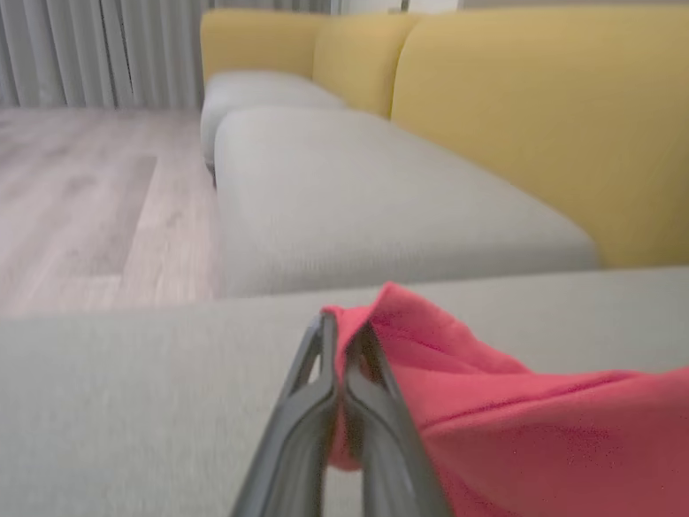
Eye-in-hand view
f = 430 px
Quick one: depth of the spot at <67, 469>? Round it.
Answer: The spot at <67, 469> lies at roughly 8 inches from the camera.
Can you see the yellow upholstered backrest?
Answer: Yes
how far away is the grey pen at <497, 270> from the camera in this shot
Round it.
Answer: I'd need a view that shows the grey pen, and this one doesn't.
